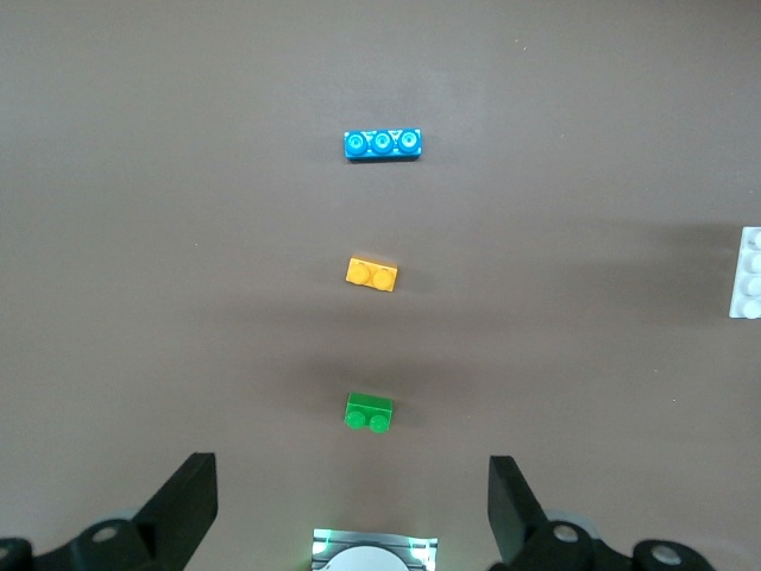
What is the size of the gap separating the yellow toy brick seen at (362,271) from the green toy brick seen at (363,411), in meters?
approx. 0.162 m
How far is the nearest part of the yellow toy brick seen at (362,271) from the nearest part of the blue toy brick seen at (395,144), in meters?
approx. 0.122 m
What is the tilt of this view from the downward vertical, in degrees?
approx. 12 deg
